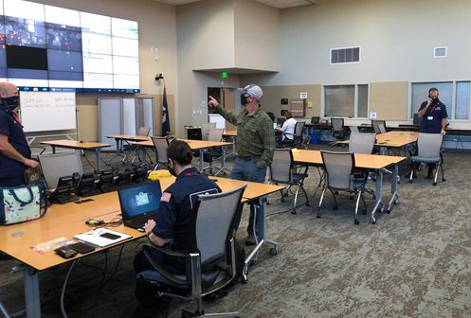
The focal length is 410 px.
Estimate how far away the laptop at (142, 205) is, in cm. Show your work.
Edges: (142, 181), (142, 230)
Real size ≈ 32.8 cm
Size in the image = 230 − 181 = 49 px
Depth = focal length × real size / size in the image = 410 × 32.8 / 49 = 274.4 cm
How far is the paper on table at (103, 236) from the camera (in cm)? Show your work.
Edges: (73, 237), (132, 236)
Real size ≈ 33.5 cm
Size in the image = √((132 − 73)² + (237 − 236)²) = 59 px
Depth = focal length × real size / size in the image = 410 × 33.5 / 59 = 232.8 cm
